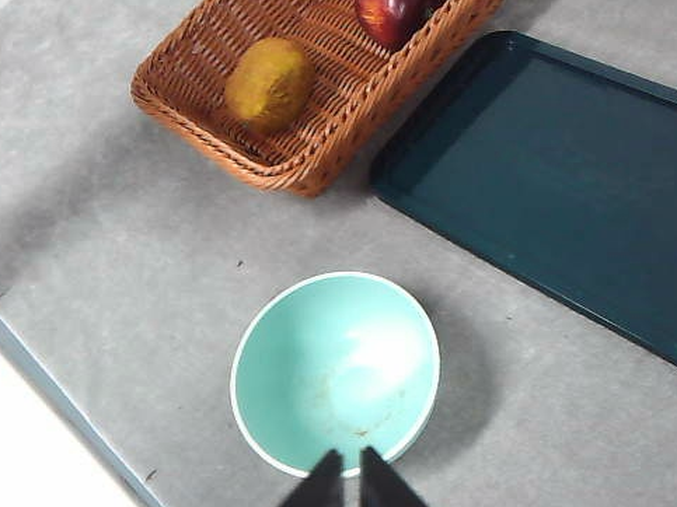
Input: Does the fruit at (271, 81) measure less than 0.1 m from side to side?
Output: yes
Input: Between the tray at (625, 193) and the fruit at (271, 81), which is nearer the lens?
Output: the tray
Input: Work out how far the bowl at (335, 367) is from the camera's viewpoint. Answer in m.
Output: 0.406 m
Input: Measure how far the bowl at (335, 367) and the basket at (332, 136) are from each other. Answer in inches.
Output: 5.9 in
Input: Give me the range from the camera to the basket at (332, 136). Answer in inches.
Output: 16.0 in
